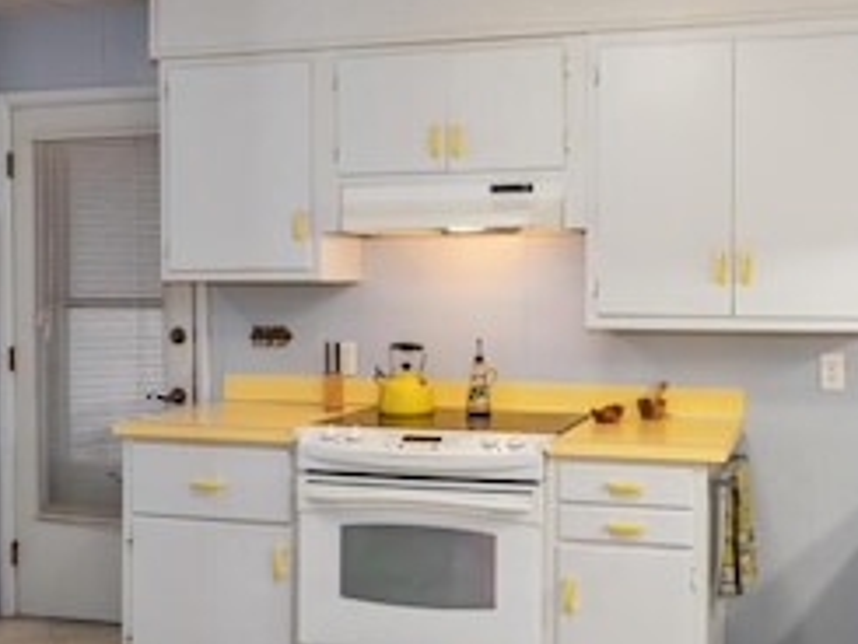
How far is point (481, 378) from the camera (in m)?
3.611
